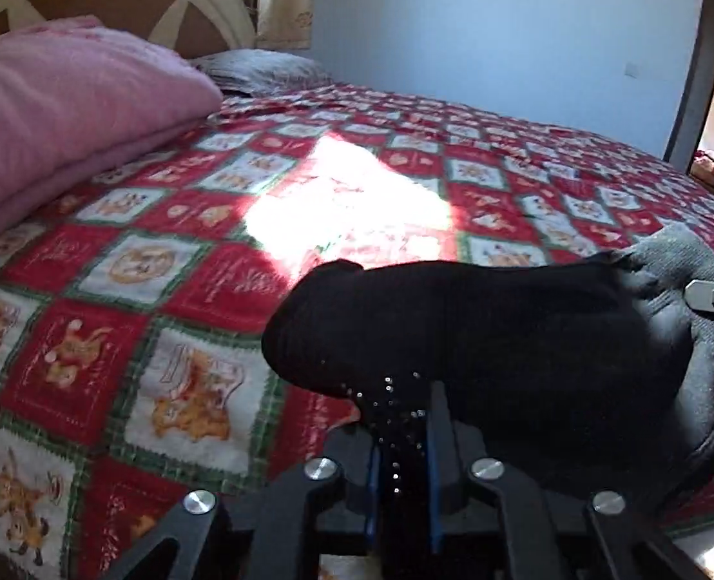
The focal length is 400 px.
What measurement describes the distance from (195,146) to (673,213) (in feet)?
2.782

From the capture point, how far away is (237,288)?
0.253 m

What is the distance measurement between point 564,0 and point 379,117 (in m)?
1.889

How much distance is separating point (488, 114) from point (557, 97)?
1172 millimetres

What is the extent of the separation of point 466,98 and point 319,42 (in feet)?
3.090

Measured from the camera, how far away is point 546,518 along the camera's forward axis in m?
0.057

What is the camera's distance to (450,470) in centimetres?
7.6

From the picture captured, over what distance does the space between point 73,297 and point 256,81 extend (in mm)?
912

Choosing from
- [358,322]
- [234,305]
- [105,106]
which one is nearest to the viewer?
[358,322]

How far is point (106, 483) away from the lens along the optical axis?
148 mm

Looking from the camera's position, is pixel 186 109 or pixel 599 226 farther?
pixel 186 109

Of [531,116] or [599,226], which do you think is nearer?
[599,226]

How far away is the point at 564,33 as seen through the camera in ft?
5.625

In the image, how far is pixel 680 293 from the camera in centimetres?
18.4

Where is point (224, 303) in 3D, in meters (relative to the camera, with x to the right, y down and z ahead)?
(-0.084, 0.008, 0.241)

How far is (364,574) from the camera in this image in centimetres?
13.2

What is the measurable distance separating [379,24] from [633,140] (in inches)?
69.06

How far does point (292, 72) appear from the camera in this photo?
1091mm

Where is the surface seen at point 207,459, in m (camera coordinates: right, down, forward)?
(-0.072, 0.078, 0.164)

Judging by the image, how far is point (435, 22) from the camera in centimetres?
184.9

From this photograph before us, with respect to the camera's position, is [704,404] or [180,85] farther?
[180,85]

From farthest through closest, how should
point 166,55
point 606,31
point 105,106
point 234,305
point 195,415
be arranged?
1. point 606,31
2. point 166,55
3. point 105,106
4. point 234,305
5. point 195,415

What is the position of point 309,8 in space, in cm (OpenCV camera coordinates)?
(-25.5, -127.4, 145.4)
